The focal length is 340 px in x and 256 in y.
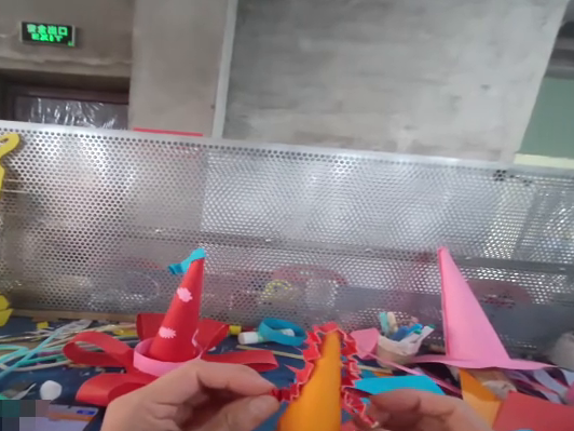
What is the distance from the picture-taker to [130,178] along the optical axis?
703mm

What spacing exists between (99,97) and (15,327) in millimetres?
2174

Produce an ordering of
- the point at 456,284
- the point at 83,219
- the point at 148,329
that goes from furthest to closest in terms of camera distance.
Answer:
the point at 83,219, the point at 456,284, the point at 148,329

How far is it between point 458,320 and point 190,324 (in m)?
0.46

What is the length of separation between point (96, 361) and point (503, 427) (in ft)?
1.84

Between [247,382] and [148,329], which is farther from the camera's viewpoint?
[148,329]

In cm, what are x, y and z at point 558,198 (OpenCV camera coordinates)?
(51.7, -3.4, 75.2)

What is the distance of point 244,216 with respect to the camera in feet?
2.44

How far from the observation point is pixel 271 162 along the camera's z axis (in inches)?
28.44

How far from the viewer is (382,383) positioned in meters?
0.48

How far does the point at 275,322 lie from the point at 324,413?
526mm

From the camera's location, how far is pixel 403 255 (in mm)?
732

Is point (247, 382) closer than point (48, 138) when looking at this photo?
Yes

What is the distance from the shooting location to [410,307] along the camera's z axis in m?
0.76

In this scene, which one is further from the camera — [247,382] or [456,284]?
[456,284]

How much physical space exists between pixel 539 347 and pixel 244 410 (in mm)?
872

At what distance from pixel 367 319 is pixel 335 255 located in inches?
8.13

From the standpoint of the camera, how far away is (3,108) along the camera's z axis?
7.233 ft

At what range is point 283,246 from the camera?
0.75m

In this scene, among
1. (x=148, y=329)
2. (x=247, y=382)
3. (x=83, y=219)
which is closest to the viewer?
(x=247, y=382)

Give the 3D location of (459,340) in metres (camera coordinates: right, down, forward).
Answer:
(0.293, 0.283, 0.583)

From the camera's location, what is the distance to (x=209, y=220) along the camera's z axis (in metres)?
0.75

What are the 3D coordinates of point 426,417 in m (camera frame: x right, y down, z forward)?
(0.080, 0.152, 0.182)
